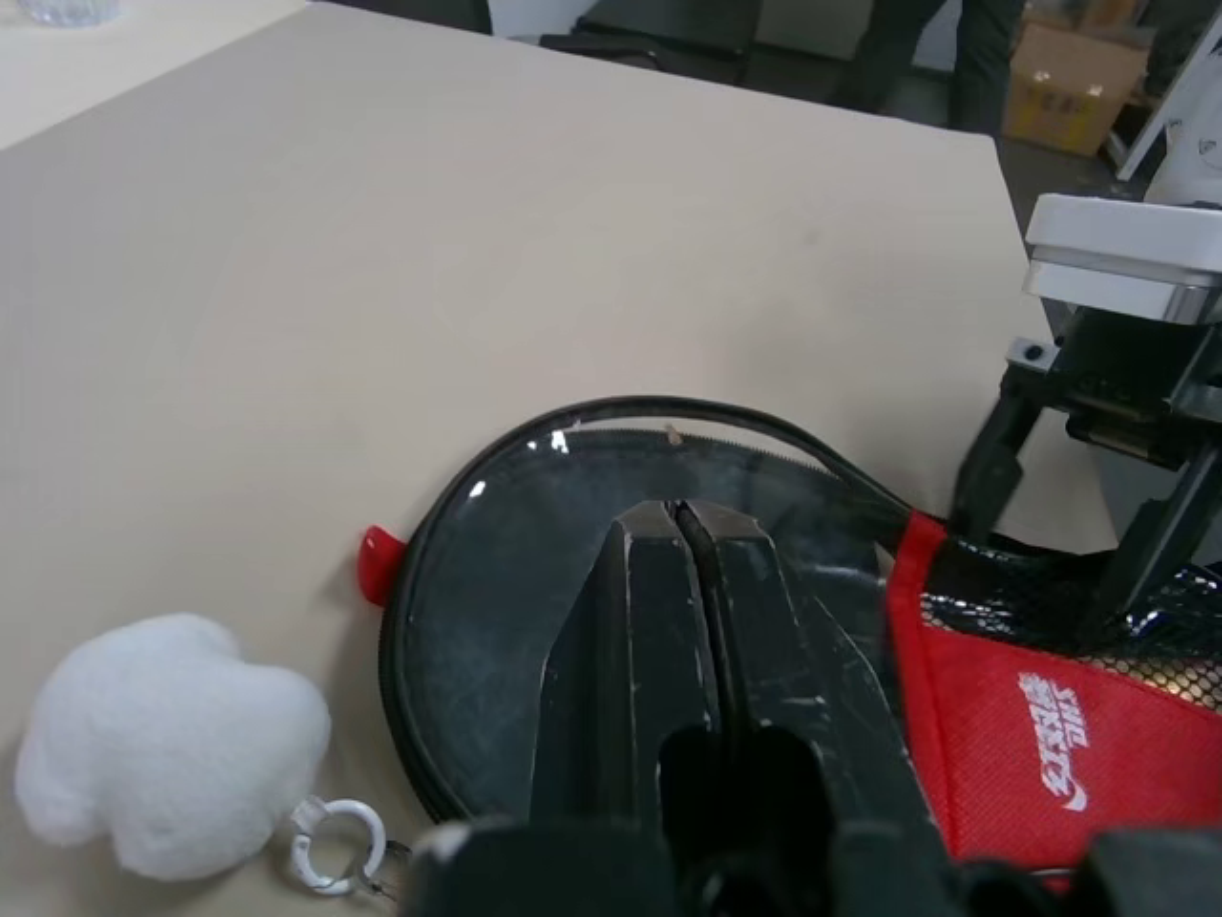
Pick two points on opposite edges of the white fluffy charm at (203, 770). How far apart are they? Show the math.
True size ≈ 5.8 cm
Edges: (194, 878), (216, 623)
Apparent size = √((216 − 194)² + (878 − 623)²) = 256 px
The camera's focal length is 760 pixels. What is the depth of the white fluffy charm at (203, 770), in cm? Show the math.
Depth = focal length × true size / apparent size = 760 × 5.8 / 256 = 17.2 cm
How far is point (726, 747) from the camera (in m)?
0.061
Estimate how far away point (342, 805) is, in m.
0.183
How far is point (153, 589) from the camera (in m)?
0.220
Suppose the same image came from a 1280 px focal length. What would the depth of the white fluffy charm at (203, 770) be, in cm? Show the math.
Depth = focal length × true size / apparent size = 1280 × 5.8 / 256 = 29.0 cm
